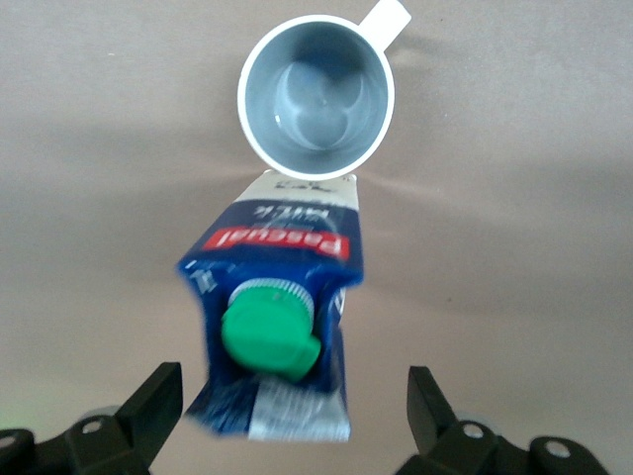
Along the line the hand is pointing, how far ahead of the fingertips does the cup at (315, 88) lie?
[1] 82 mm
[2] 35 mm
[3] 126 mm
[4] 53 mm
3
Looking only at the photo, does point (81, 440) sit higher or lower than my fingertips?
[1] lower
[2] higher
1
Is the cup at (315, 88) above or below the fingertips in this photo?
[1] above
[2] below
1
